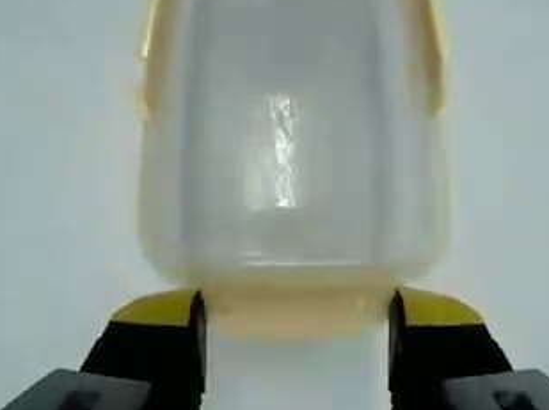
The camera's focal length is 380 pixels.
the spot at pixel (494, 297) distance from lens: 19.6 centimetres
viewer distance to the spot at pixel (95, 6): 20.4 centimetres
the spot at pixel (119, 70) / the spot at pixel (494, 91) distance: 23.7 centimetres
